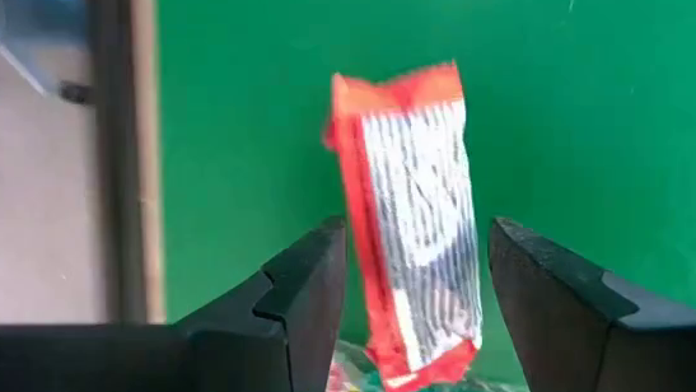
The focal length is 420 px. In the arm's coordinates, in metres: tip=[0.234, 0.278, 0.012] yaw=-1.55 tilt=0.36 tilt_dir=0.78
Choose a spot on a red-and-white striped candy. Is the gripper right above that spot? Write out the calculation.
Red-and-white striped candy: at (410, 242)
Where the gripper would land: (428, 240)
Gap right in the picture: about -0.004 m
Gap up in the picture: about 0.001 m
Picture right, in the arm's axes = (cos(yaw), sin(yaw)) = (cos(-1.55), sin(-1.55)) = (0.021, -1.000)
Picture up, in the arm's axes = (-sin(yaw), cos(yaw)) = (1.000, 0.021)
Move = gap right * picture right + gap up * picture up = -0.004 * (0.021, -1.000) + 0.001 * (1.000, 0.021) = (0.001, 0.004) m
New position = tip + move = (0.234, 0.278) + (0.001, 0.004) = (0.235, 0.282) m
Distance to move = sqrt(0.001^2 + 0.004^2) = 0.004 m
Lined up (within 0.02 m)? 0.004 < 0.02, so yes
